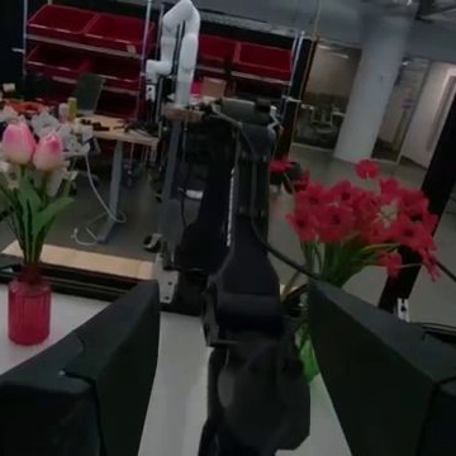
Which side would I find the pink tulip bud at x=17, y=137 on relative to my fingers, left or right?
left

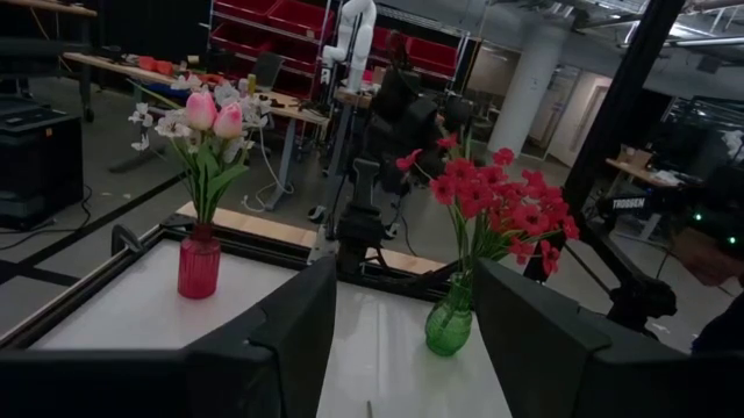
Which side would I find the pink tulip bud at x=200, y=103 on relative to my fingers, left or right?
left

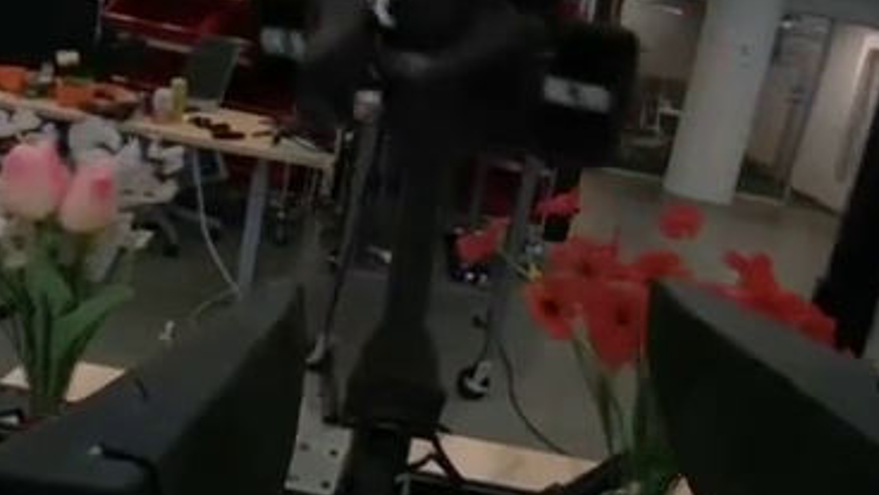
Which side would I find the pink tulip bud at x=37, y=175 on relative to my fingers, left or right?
left

